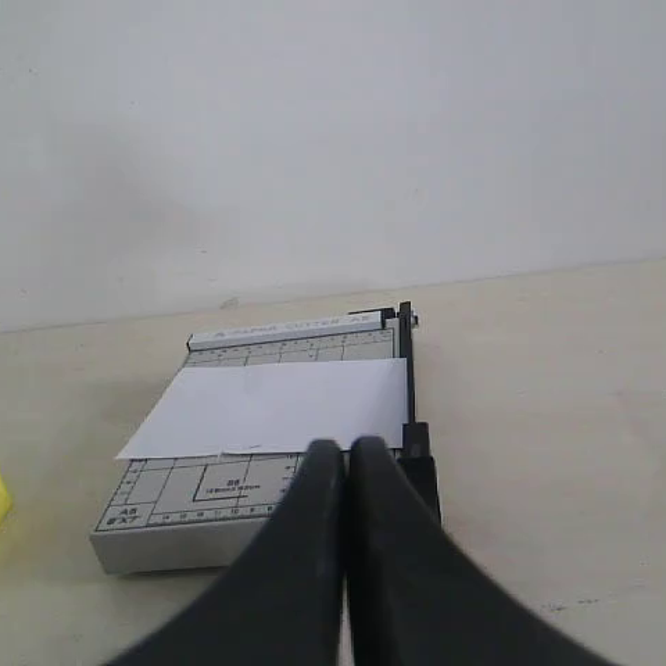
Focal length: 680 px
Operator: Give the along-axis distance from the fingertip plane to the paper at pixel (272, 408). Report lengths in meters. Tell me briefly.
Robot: The approach depth from the fingertips to the paper at pixel (272, 408) is about 0.31 meters.
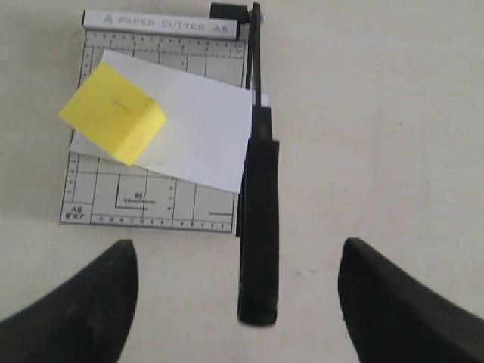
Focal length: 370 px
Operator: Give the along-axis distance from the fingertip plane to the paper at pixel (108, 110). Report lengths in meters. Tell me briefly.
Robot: The approach depth from the fingertips to the paper at pixel (108, 110) is about 0.22 meters.
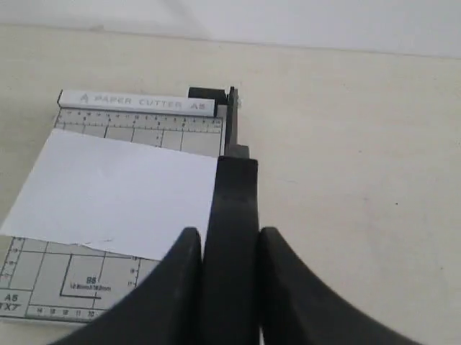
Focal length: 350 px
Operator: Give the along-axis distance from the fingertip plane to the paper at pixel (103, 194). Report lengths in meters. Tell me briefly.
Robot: The approach depth from the fingertips to the paper at pixel (103, 194) is about 0.19 meters.
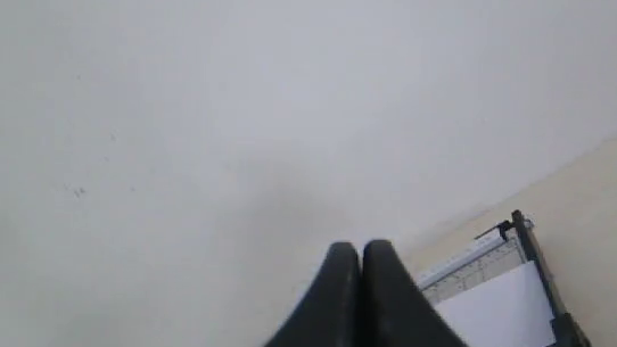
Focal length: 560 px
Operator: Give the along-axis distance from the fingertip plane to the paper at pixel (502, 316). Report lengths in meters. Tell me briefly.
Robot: The approach depth from the fingertips to the paper at pixel (502, 316) is about 0.27 meters.
